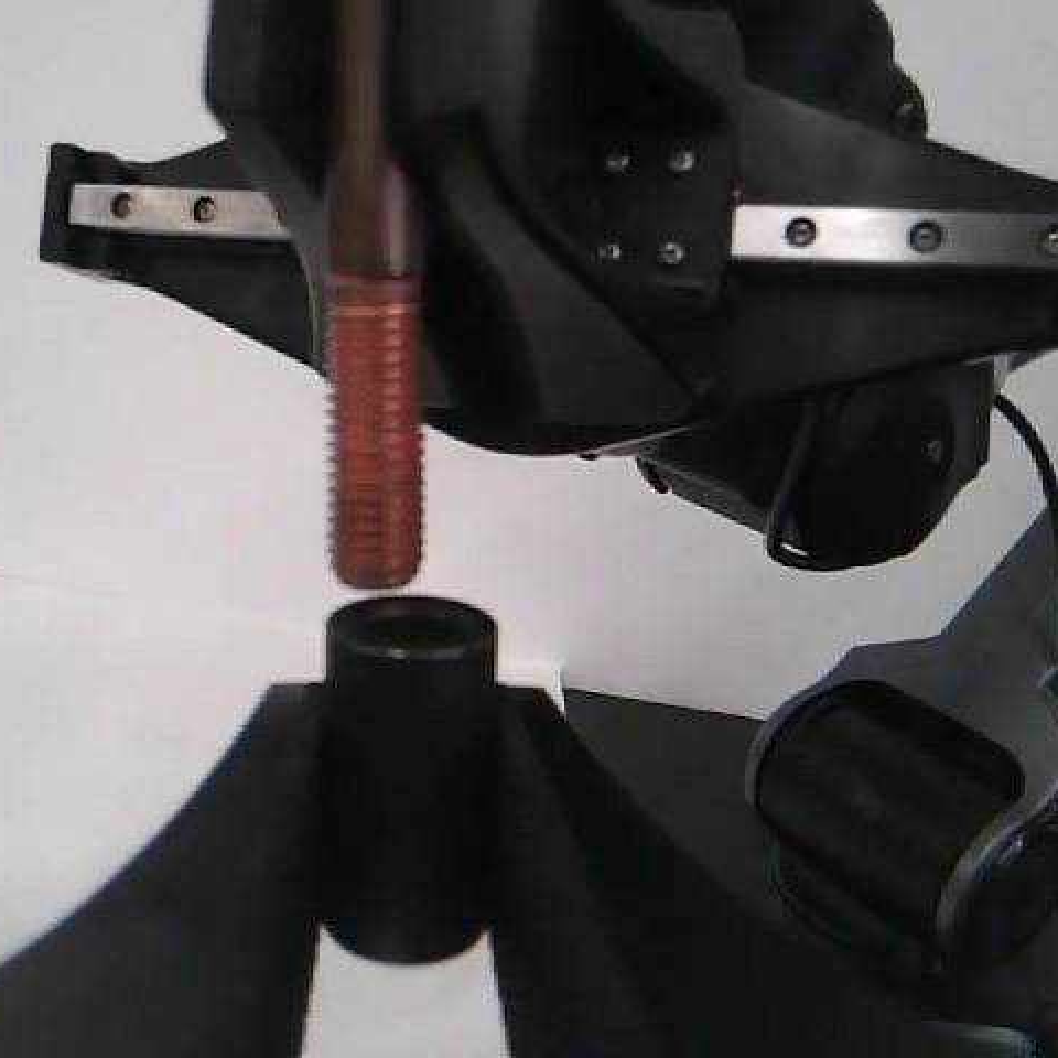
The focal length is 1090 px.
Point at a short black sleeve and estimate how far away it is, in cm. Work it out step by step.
Pixel: (408, 783)
Endpoints: (403, 964), (413, 596)
Apparent span = √((413 − 403)² + (964 − 596)²) = 368 px
Physical span ≈ 3.6 cm
Depth = focal length × physical span ÷ apparent span = 1090 × 3.6 ÷ 368 = 10.7 cm
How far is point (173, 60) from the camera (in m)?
0.596
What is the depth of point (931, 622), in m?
0.691
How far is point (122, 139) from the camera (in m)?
0.614
